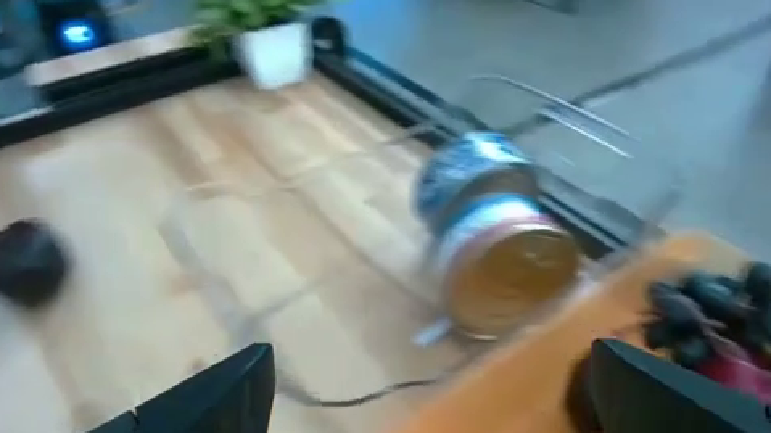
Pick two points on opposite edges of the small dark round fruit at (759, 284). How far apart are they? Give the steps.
Physical size: about 2.3 cm
Opposite edges: (759, 263), (759, 306)
Apparent size = 306 - 263 = 43 px
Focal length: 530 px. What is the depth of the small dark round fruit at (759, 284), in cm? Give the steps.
Distance from the camera = focal length * physical size / apparent size = 530 * 2.3 / 43 = 28.3 cm
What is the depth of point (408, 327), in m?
0.350
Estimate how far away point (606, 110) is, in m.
2.271
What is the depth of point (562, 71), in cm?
253.1
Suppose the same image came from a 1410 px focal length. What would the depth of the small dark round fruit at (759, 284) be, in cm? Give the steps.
Distance from the camera = focal length * physical size / apparent size = 1410 * 2.3 / 43 = 75.4 cm
